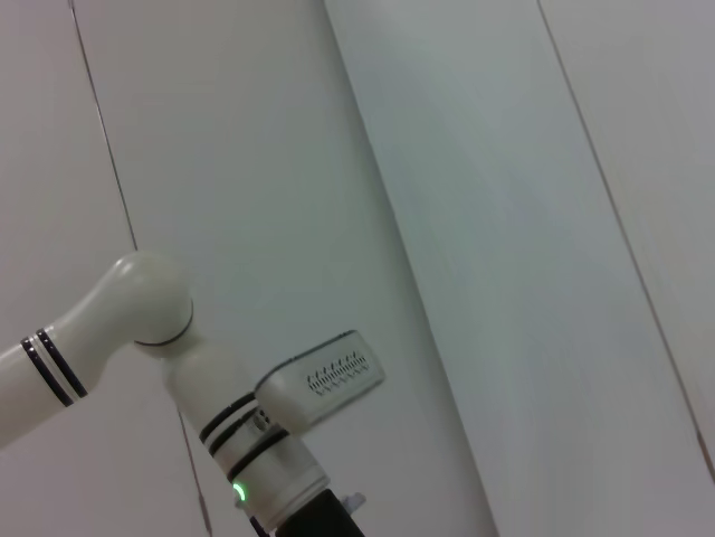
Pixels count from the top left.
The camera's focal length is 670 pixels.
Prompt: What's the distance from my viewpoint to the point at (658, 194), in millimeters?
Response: about 549 mm

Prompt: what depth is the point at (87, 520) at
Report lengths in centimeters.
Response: about 79.5 cm

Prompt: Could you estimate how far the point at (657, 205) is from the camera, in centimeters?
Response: about 55.3 cm

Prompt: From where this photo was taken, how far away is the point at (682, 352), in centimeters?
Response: about 57.0 cm

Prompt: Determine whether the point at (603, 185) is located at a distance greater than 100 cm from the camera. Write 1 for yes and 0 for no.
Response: 0

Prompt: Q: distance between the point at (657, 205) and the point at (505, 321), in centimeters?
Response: about 27.5 cm

